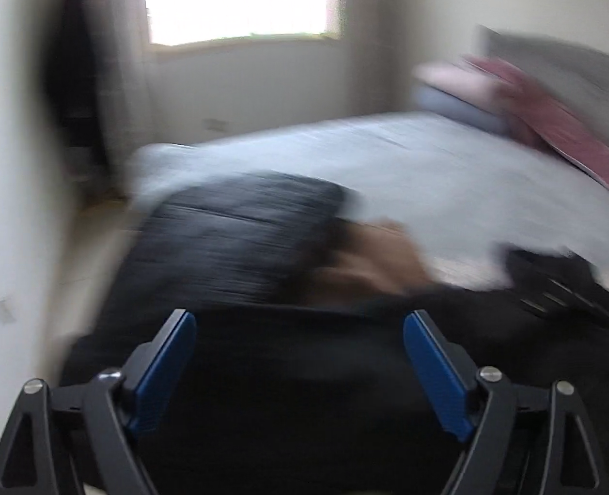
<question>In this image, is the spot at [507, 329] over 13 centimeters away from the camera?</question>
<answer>yes</answer>
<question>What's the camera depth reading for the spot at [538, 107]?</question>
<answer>103.4 centimeters</answer>
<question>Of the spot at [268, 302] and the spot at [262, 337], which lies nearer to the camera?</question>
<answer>the spot at [262, 337]</answer>
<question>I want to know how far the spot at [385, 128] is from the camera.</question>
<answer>125.5 centimeters</answer>
